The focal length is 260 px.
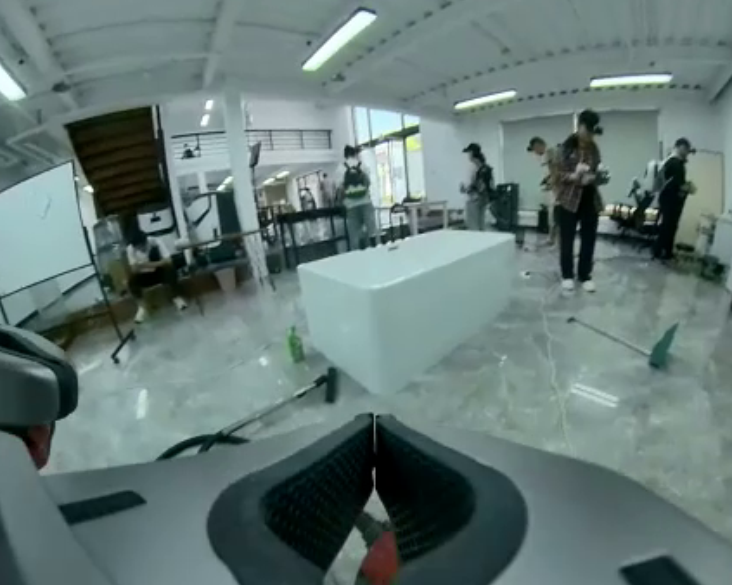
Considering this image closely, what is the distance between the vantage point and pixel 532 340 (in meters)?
1.488

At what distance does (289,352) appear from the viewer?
176.2 centimetres

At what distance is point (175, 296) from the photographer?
9.544 feet

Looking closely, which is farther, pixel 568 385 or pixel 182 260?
pixel 182 260

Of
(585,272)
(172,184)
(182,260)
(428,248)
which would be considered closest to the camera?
(428,248)

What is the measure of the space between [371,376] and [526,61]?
468.2 cm

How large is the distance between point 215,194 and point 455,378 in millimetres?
3925

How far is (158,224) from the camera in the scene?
11.137ft

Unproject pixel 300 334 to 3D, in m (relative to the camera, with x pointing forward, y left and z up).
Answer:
(1.980, 0.507, -0.327)

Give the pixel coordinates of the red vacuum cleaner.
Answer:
[374,568]

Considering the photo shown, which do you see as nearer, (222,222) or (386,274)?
(386,274)

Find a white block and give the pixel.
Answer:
(404, 298)

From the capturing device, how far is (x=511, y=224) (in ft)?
16.608

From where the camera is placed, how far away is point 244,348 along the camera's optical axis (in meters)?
1.847

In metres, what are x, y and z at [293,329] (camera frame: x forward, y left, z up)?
(1.592, 0.451, -0.232)

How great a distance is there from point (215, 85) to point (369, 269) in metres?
3.599

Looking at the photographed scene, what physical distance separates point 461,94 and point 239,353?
542.3cm

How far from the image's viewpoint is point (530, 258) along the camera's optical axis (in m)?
3.132

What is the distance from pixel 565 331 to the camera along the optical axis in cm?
150.6
